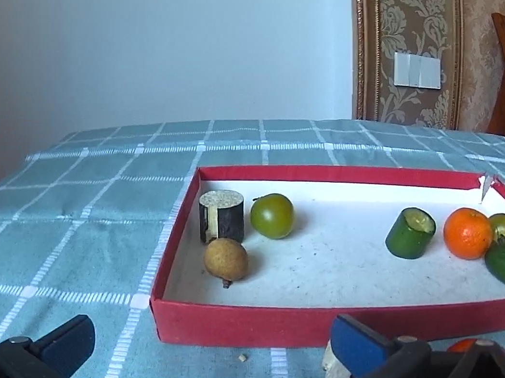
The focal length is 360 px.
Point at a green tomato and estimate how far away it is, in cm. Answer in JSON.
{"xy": [270, 211], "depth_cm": 25.9}
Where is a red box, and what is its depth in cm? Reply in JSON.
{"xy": [367, 194], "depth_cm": 31.8}
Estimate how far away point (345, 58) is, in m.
0.757
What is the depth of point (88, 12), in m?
0.662
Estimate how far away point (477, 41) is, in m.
0.795
